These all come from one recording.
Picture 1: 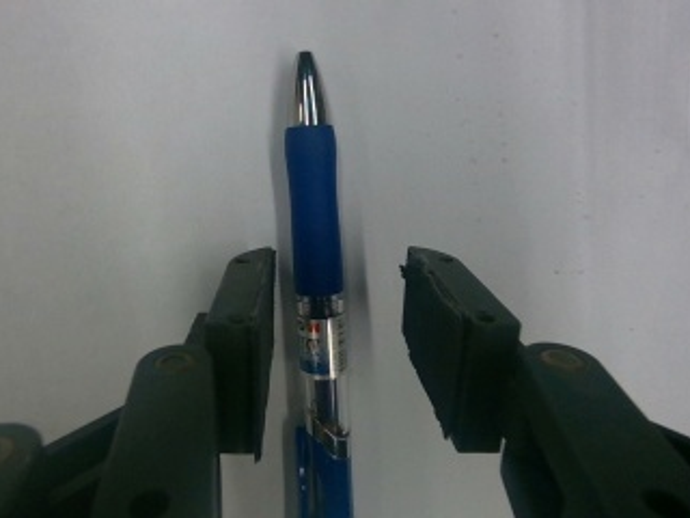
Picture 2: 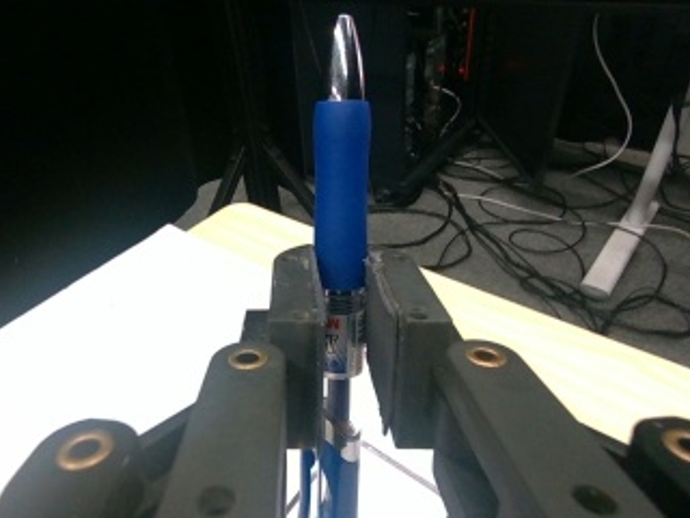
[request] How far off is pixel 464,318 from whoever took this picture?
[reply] 0.380 m
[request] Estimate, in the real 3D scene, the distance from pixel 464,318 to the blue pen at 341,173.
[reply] 0.306 m
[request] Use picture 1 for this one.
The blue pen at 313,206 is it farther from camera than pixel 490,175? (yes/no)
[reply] No
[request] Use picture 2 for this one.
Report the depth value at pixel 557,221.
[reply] 1.516 m
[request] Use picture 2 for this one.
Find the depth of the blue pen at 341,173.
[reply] 0.096 m
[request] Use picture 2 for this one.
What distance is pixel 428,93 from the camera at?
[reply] 1.616 m
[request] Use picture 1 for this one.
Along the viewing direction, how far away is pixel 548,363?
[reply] 0.070 m
